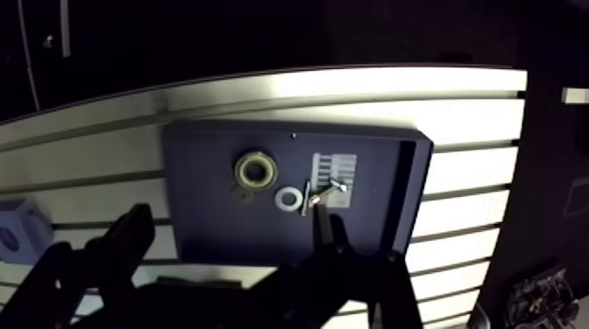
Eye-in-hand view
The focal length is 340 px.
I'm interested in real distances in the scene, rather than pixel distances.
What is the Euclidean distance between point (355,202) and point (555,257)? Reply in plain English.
About 89.2 inches.
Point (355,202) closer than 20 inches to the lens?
Yes.
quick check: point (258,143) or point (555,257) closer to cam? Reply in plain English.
I'd say point (258,143).
